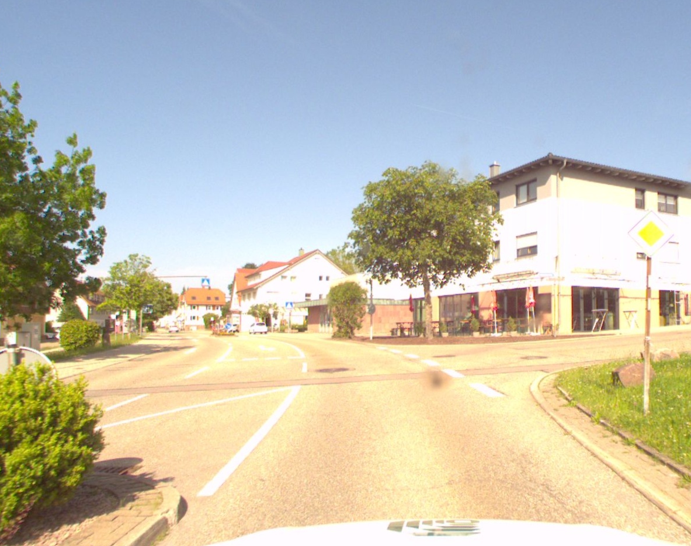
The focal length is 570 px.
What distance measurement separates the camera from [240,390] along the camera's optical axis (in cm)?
1230

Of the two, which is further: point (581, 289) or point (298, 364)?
point (581, 289)

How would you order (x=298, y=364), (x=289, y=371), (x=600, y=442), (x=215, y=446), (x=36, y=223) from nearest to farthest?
(x=600, y=442) → (x=215, y=446) → (x=289, y=371) → (x=298, y=364) → (x=36, y=223)

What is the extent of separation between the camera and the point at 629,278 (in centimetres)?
2967

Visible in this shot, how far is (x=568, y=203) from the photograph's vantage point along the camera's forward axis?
93.4 ft

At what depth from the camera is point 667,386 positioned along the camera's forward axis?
7727 millimetres

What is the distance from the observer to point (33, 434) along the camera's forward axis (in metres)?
3.91

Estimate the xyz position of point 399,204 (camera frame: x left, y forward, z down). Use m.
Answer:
(-2.67, 26.28, -3.11)

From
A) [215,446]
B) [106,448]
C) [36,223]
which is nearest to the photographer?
[106,448]

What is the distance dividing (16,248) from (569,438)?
18.9 metres

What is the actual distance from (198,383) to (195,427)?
5763mm

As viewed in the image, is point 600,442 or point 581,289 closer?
point 600,442

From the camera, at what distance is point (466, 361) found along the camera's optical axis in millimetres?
16397

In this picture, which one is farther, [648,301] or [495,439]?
[648,301]

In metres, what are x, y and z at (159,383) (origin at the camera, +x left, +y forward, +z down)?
(4.36, 14.35, 2.67)

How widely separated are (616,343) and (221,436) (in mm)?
16616

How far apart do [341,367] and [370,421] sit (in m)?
8.90

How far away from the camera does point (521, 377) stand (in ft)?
39.8

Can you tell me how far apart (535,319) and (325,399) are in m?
16.5

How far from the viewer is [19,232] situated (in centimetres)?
1905

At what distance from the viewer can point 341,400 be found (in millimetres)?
10158

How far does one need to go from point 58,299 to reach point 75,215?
4.52 m

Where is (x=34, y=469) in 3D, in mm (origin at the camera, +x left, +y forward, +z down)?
(1888, 3769, 1209)
